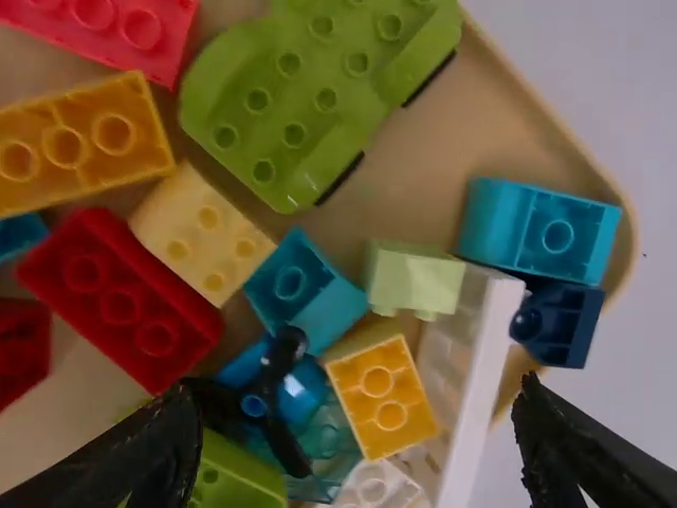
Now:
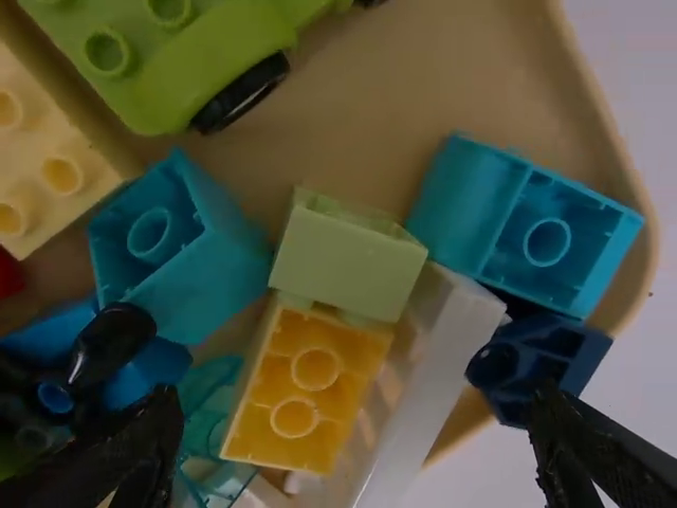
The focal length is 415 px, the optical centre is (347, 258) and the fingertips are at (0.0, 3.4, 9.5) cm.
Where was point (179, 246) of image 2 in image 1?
[317, 288]
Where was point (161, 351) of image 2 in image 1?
[306, 366]
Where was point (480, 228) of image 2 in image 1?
[510, 234]
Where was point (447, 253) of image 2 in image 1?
[492, 255]
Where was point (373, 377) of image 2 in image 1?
[446, 354]
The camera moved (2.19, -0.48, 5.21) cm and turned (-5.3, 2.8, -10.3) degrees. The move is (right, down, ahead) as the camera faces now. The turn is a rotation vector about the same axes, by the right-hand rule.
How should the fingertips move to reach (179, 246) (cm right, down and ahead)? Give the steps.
In image 1: (317, 288)
Lens distortion: small
With the camera's turn undone = (317, 288) rotated by (5.3, -2.8, 10.3) degrees = (295, 242)
Disparity in x = 295 − 179 = 116 px
Pixels from centre = 295 − 347 = -52 px
Depth = (focal length × move right − pixels from centre × move ahead) ÷ disparity = (415 × 2.19 − (-52) × 5.21) ÷ 116 = (908.85 − (-270.92)) ÷ 116 = 1179.77 ÷ 116 = 10.2 cm
Right of the camera = (x − centre x) × depth ÷ focal length = (179 − 347) × 10.2 ÷ 415 = -4.1 cm
Down from the camera = (y − centre y) × depth ÷ focal length = (246 − 258) × 10.2 ÷ 415 = -0.3 cm
From the fingertips = (right, down, depth) − fingertips = (-4.1, -0.3, 10.2) − (0.0, 3.4, 9.5) = (-4.1, -3.7, 0.7) cm
Between the fingers? no
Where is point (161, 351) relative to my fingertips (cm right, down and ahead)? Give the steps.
In image 1: (306, 366)
Lens distortion: small
With the camera's turn undone = (306, 366) rotated by (5.3, -2.8, 10.3) degrees = (271, 316)
Disparity in x = 271 − 161 = 110 px
Pixels from centre = 271 − 347 = -76 px
Depth = (focal length × move right − pixels from centre × move ahead) ÷ disparity = (415 × 2.19 − (-76) × 5.21) ÷ 110 = (908.85 − (-395.96)) ÷ 110 = 1304.81 ÷ 110 = 11.9 cm
Right of the camera = (x − centre x) × depth ÷ focal length = (161 − 347) × 11.9 ÷ 415 = -5.3 cm
Down from the camera = (y − centre y) × depth ÷ focal length = (351 − 258) × 11.9 ÷ 415 = 2.7 cm
From the fingertips = (right, down, depth) − fingertips = (-5.3, 2.7, 11.9) − (0.0, 3.4, 9.5) = (-5.3, -0.7, 2.4) cm
Between the fingers? no
